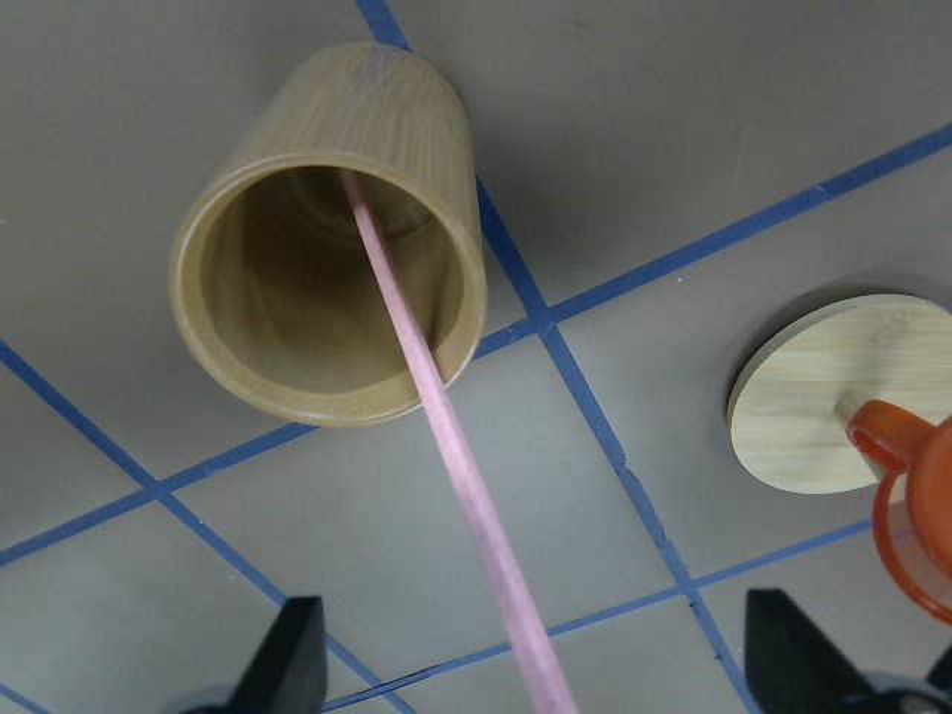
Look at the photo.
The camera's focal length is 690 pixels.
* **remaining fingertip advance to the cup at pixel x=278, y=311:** 7.3 centimetres
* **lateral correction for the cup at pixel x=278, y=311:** left
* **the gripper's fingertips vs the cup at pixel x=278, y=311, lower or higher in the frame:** lower
